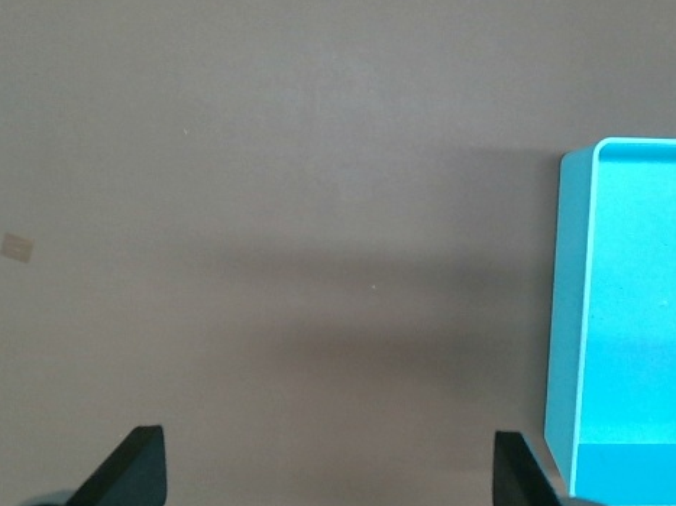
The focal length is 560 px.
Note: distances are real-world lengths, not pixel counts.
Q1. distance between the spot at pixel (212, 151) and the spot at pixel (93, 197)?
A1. ~126 mm

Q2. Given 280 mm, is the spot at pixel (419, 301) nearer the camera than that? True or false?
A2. false

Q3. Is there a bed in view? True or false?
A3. false

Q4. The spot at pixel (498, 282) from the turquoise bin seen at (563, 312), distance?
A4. ~69 mm

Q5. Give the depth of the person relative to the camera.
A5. no person in this image

